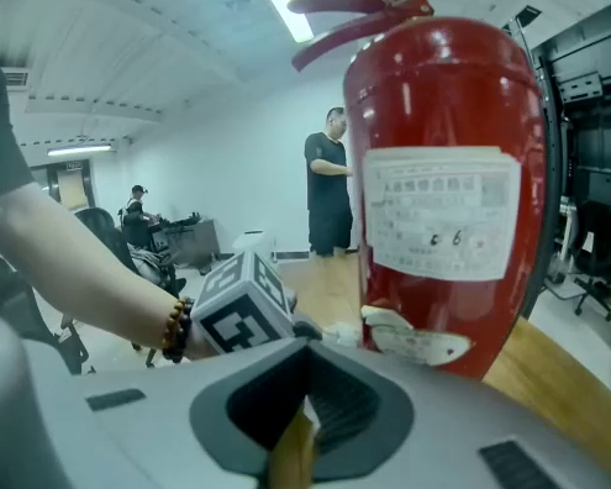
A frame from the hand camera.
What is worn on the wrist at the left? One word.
Bracelet
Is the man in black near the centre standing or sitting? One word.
Standing
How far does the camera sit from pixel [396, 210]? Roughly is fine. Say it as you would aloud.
Eight centimetres.
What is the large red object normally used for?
It is used to put out fires.
